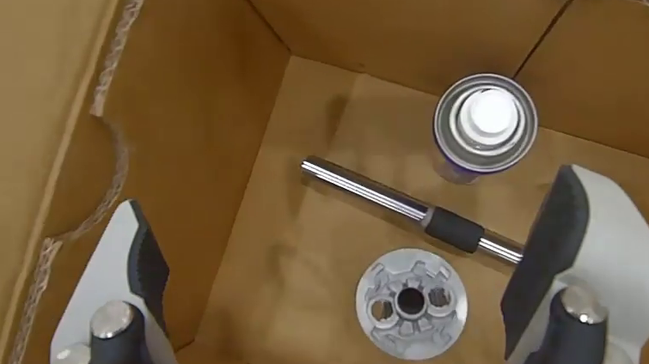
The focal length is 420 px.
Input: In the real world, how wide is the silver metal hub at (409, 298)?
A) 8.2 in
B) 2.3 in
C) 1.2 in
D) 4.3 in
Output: B)
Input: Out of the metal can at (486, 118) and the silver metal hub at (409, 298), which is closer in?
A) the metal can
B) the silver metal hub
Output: A)
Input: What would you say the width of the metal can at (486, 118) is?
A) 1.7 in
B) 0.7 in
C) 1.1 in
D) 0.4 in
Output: A)
